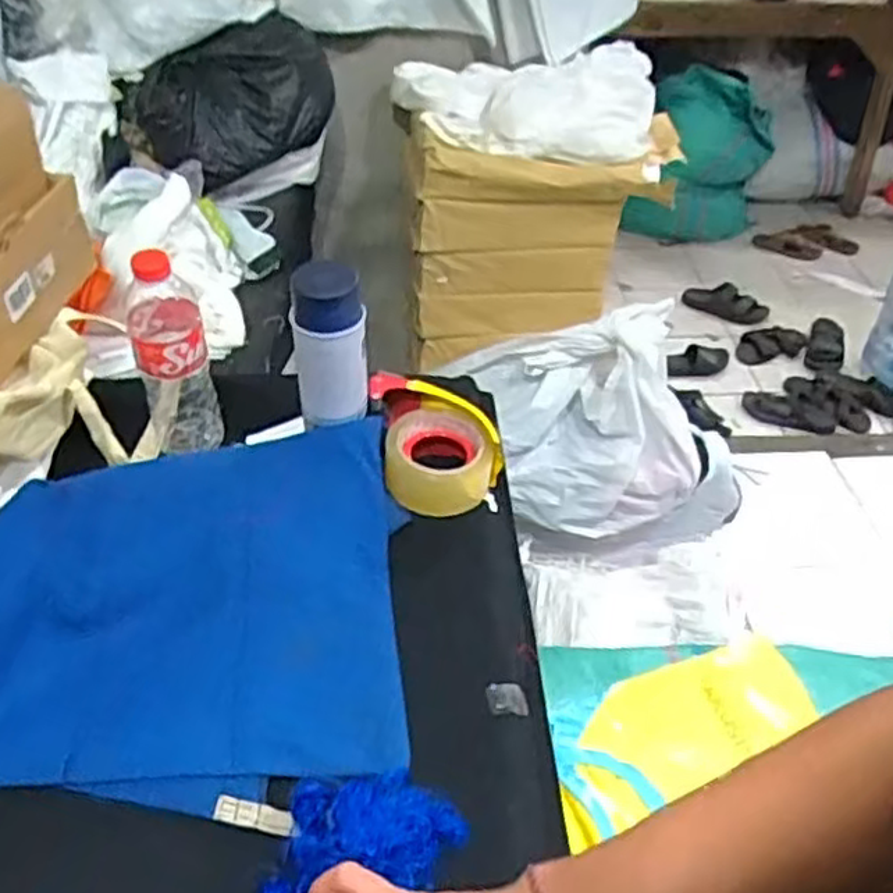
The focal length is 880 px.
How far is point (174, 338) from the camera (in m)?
0.768
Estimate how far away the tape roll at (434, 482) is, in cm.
83.8
